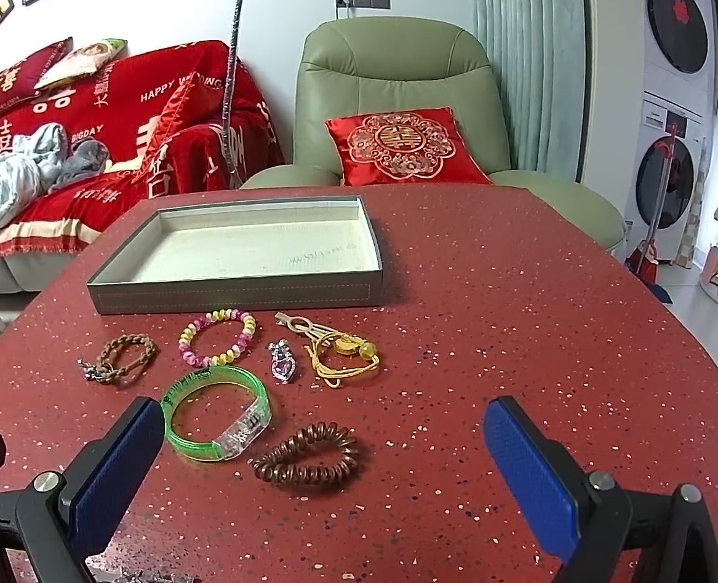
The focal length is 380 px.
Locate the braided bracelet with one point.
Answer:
[120,359]

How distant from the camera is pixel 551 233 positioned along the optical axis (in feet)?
1.642

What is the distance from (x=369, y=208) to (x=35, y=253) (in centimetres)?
122.2

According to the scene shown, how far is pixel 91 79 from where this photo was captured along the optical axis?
1.240m

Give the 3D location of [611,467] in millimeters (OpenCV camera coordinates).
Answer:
(171, 114, 190)

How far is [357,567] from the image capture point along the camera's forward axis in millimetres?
151

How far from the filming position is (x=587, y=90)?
97.2 cm

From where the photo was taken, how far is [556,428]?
0.731 feet

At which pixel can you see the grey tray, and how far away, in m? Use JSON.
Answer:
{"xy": [240, 297], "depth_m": 0.325}

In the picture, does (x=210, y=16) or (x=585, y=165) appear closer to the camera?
(x=585, y=165)

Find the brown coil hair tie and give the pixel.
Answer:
(308,454)

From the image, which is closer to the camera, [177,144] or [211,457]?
[211,457]

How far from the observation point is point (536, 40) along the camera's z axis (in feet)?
3.255

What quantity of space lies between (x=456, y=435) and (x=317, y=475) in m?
0.093

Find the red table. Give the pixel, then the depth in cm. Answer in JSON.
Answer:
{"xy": [548, 316], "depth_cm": 33.3}

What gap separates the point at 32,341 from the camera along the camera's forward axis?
11.11 inches

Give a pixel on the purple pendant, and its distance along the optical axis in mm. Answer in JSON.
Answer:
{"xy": [283, 365], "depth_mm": 266}

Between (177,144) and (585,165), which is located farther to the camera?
(585,165)

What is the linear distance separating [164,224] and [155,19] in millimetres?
1706

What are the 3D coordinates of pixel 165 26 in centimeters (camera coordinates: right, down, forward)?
(-92.6, -134.4, 136.6)

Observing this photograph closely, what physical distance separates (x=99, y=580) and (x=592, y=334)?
416mm

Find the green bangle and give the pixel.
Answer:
(219, 420)

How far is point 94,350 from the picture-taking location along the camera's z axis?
27.8cm
